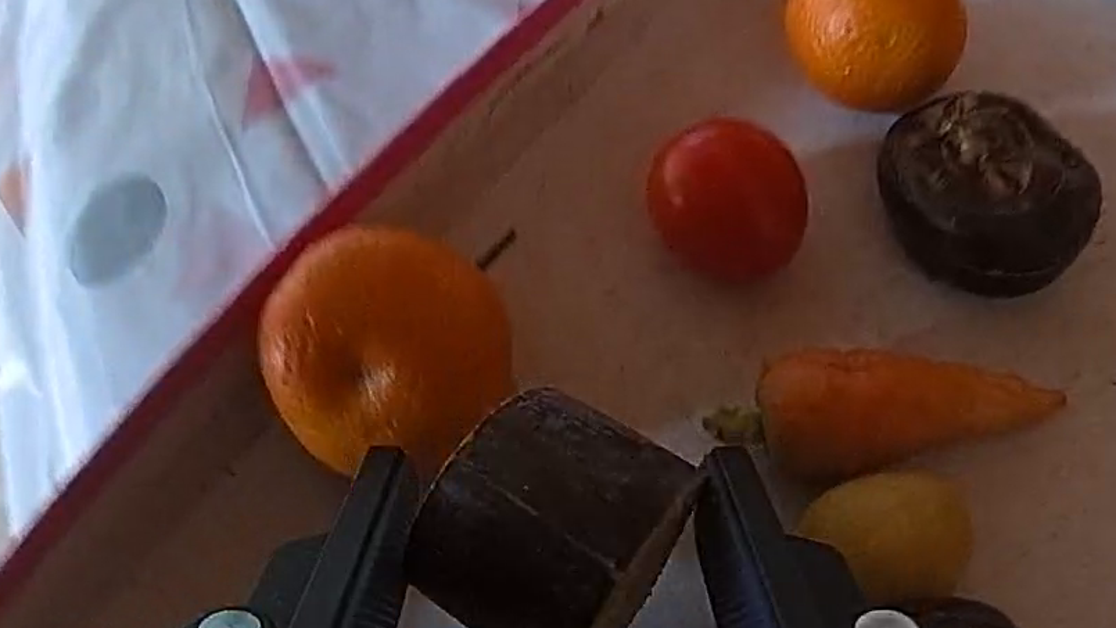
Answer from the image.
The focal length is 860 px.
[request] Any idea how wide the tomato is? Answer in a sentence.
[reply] To grasp the tomato, the gripper must open about 2.7 centimeters.
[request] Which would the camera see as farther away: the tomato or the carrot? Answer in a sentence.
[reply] Of the tomato and the carrot, the more remote from the camera is the tomato.
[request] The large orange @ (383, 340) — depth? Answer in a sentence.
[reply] The z-distance from the camera to the large orange @ (383, 340) is 12.3 centimeters.
